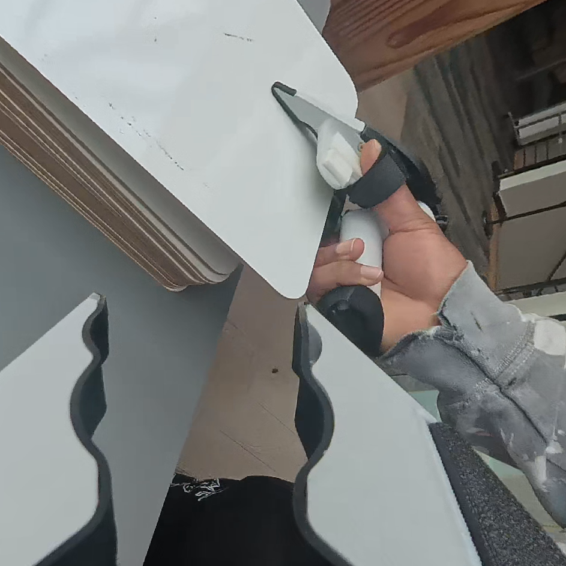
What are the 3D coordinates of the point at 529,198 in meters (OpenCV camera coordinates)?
(2.210, -0.694, 5.174)

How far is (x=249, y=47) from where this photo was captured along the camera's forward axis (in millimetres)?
336

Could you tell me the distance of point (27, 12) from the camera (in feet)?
0.736

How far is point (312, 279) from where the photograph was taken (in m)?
0.326

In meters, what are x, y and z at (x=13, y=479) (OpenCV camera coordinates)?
(-0.043, 0.032, 0.068)

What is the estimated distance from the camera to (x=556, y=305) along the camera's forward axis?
4.079m

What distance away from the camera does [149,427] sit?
316 millimetres

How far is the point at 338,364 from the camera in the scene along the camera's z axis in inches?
4.29

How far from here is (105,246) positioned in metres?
0.319

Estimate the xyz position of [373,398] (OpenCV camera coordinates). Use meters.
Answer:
(0.017, 0.024, 0.099)

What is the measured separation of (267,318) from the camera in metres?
1.728

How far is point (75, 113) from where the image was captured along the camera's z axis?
0.247 metres
